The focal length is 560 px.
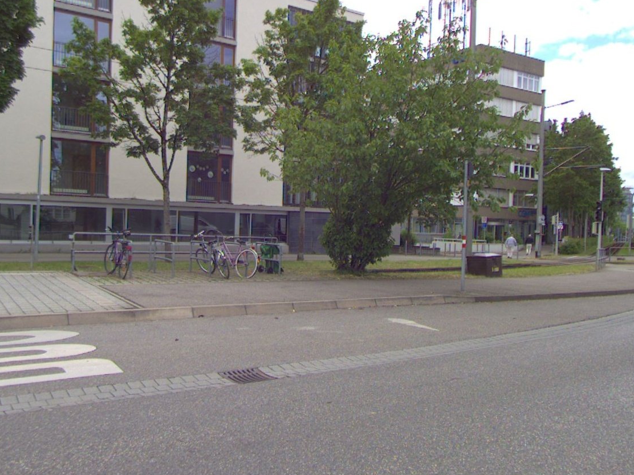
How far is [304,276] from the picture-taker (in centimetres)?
1376

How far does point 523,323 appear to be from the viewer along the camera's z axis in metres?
10.3

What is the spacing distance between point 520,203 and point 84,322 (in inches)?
2674

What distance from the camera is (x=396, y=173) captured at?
49.9 ft

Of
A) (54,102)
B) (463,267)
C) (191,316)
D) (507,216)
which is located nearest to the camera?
(191,316)

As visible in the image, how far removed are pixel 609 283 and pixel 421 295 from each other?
25.2ft

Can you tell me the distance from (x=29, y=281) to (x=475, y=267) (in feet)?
44.7

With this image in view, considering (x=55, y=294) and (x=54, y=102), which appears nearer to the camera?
(x=55, y=294)

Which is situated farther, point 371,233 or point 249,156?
point 249,156

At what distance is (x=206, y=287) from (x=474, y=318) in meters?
4.92

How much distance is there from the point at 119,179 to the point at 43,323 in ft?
61.5

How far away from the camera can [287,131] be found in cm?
1471

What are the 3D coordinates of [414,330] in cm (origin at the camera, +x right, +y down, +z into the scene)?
(145, 137, 886)

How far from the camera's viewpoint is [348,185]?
52.9 feet

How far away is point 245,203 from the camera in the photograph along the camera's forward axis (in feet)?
90.7

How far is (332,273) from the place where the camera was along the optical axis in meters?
14.8

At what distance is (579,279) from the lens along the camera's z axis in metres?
17.8

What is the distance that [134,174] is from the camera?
83.2 ft

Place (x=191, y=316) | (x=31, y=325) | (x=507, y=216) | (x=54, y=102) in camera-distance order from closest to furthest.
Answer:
(x=31, y=325), (x=191, y=316), (x=54, y=102), (x=507, y=216)

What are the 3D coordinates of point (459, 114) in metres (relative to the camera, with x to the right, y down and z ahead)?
(3.37, -2.86, 14.11)

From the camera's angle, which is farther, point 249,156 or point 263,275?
point 249,156

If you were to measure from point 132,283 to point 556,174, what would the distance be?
52.0 meters

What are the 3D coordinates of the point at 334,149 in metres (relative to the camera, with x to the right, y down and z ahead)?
(0.37, -1.94, 13.00)
